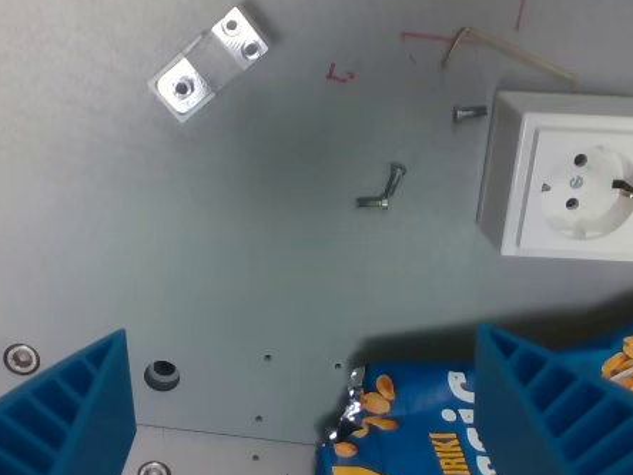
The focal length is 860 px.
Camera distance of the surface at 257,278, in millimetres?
Its depth is about 418 millimetres.
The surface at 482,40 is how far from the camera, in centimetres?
I'd estimate 37.9 centimetres.
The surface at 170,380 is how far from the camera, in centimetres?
I'd estimate 43.8 centimetres.
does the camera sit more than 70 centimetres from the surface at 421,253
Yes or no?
no
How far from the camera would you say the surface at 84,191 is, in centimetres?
I'd say 39.9 centimetres.
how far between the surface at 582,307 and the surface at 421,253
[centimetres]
Estimated: 8.7 centimetres.
